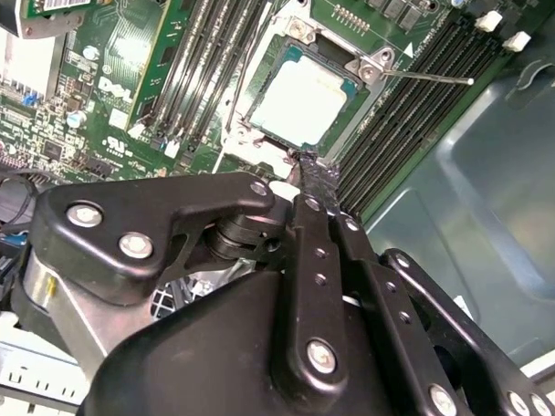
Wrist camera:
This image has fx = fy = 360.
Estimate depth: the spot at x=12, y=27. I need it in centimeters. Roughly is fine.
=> 14 centimeters.
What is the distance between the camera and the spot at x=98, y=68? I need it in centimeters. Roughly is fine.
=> 21 centimeters.
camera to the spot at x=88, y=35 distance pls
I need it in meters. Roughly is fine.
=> 0.20 meters.
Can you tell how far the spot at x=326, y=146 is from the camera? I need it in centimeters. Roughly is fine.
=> 24 centimeters.
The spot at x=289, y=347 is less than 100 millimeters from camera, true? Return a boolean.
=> True
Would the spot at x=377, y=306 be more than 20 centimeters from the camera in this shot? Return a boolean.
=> False
